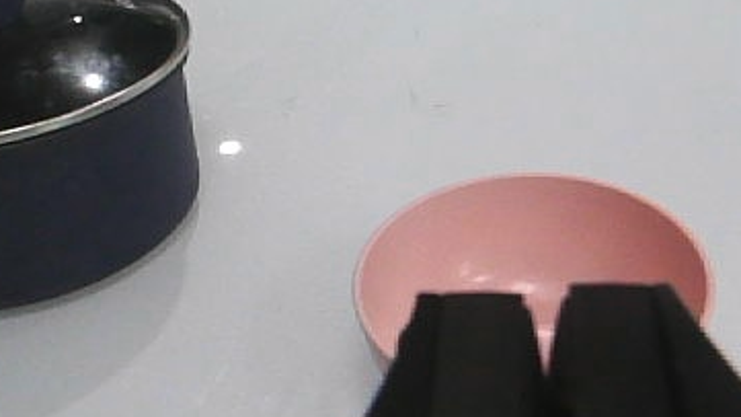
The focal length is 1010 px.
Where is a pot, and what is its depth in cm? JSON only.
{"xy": [37, 163], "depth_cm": 41.6}
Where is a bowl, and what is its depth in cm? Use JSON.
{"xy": [520, 235], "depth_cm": 44.1}
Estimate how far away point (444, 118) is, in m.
0.603
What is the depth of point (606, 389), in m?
0.098
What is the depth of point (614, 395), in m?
0.097
